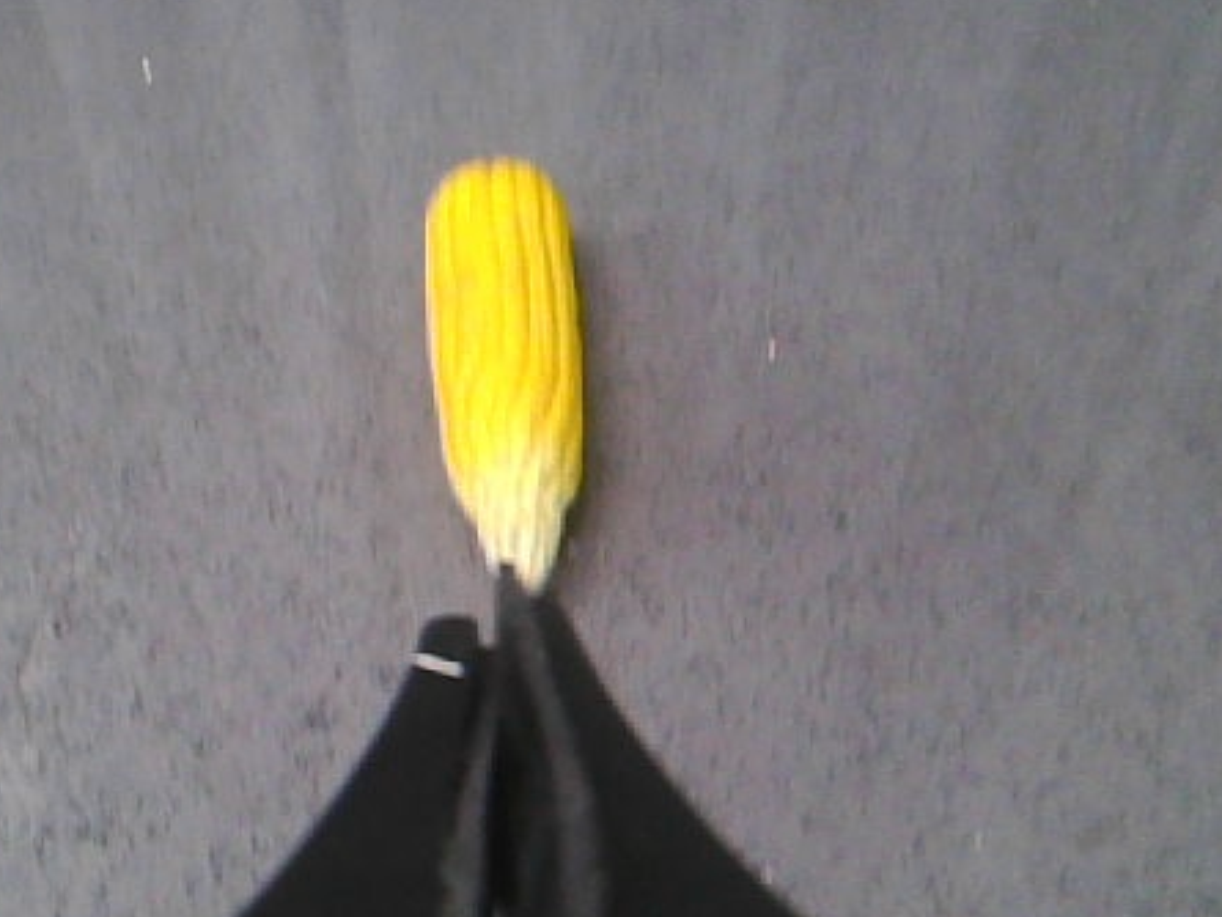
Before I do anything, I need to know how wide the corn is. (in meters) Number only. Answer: 0.045
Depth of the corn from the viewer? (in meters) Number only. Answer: 0.428
